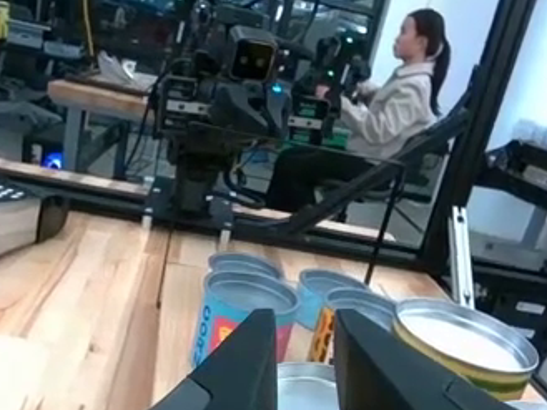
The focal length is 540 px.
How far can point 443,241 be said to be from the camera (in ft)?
2.743

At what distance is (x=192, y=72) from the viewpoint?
22.39 inches

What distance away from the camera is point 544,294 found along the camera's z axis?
0.890 m

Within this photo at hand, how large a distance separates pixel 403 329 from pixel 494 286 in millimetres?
687

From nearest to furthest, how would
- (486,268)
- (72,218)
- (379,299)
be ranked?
(379,299) → (72,218) → (486,268)

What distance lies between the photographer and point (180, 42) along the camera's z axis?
600 millimetres

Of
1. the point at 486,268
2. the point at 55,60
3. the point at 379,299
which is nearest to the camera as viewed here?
the point at 379,299

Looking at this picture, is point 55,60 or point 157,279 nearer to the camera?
point 157,279

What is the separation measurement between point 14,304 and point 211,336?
22.2 cm

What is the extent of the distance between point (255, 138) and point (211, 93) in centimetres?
7.4

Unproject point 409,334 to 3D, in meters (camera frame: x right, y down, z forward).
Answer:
(0.061, 0.058, 0.240)

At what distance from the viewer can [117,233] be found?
0.684 m

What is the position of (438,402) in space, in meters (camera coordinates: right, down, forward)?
(0.020, 0.025, 0.066)

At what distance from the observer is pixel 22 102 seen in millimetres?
3785

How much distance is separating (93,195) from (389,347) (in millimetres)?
747

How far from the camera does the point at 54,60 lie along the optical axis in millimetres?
3484

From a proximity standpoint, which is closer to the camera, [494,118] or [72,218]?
[72,218]

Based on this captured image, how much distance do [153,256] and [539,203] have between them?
2.164ft

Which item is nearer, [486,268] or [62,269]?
[62,269]

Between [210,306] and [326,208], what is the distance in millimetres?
480

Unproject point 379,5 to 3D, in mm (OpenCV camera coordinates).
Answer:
(752, -1413, 3956)

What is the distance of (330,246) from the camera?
794mm

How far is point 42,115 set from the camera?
372.4 centimetres
